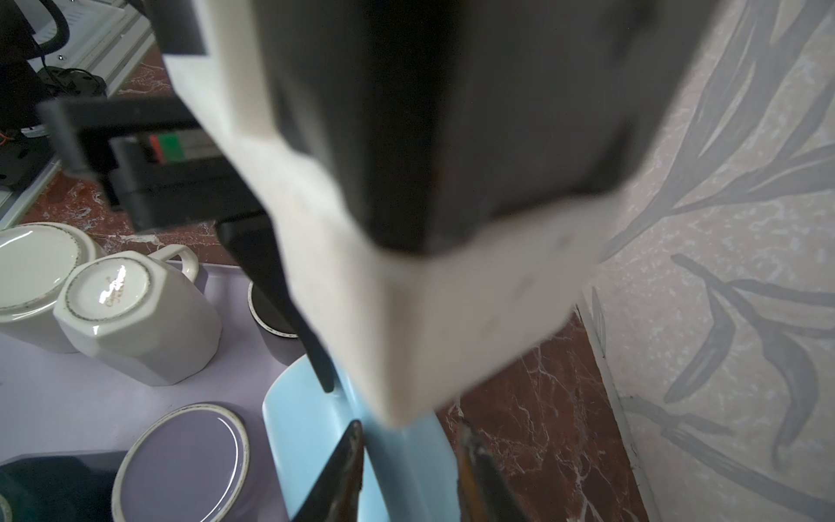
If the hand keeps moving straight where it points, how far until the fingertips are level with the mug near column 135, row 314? The mug near column 135, row 314 is 10.1cm ahead.
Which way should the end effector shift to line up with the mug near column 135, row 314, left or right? Left, no doubt.
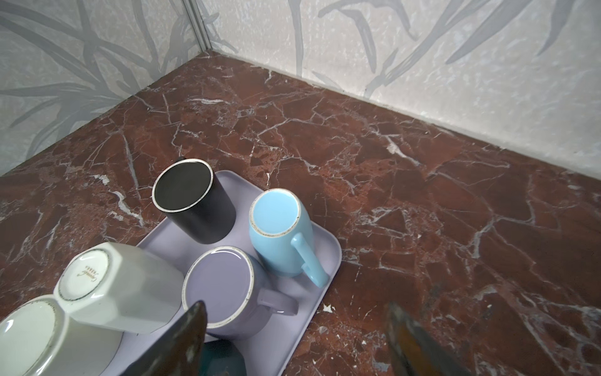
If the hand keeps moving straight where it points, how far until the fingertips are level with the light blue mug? The light blue mug is 11.7cm ahead.
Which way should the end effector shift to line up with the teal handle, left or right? Right, no doubt.
